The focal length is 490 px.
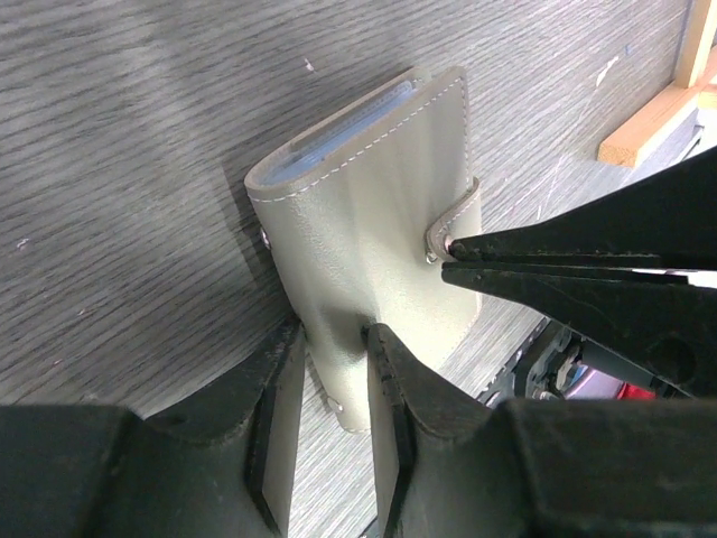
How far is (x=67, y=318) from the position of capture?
9.8 centimetres

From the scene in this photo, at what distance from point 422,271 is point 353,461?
98 millimetres

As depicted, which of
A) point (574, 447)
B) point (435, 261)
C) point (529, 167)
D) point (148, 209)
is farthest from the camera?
point (529, 167)

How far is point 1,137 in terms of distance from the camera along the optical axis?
0.080 meters

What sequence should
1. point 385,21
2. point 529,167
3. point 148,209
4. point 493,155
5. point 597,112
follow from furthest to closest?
point 597,112, point 529,167, point 493,155, point 385,21, point 148,209

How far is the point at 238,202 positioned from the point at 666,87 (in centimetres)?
38.7

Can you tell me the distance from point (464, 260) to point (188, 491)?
112 mm

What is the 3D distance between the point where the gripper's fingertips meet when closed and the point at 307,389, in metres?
0.030

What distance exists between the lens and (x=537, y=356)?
33.0 cm

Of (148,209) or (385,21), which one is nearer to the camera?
(148,209)

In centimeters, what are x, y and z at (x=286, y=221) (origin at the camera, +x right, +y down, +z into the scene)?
(-1.7, -1.1, 11.4)

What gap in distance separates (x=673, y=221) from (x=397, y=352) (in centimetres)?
6.0

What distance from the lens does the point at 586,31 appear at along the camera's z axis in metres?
0.240

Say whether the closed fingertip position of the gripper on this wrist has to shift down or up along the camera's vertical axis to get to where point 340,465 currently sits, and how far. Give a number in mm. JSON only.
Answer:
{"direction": "down", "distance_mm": 63}

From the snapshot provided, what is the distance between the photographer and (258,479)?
2.69 inches

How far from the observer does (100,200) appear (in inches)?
3.74

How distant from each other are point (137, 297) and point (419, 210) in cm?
8.2

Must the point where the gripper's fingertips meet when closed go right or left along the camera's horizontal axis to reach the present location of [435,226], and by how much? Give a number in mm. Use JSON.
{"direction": "right", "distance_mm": 32}

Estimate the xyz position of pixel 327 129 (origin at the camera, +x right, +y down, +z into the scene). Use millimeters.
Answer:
(-8, -38, 131)

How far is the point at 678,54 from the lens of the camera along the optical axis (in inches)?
14.69

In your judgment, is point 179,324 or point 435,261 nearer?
point 179,324

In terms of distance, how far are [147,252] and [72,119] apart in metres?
0.031

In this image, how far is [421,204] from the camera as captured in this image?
0.478 feet

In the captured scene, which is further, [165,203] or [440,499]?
[165,203]

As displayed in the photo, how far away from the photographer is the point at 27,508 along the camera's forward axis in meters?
0.029

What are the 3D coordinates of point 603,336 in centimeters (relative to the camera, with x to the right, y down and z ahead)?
(4.9, 1.4, 9.9)

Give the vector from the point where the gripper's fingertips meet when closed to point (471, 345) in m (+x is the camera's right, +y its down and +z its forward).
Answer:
(0.068, 0.022, 0.110)
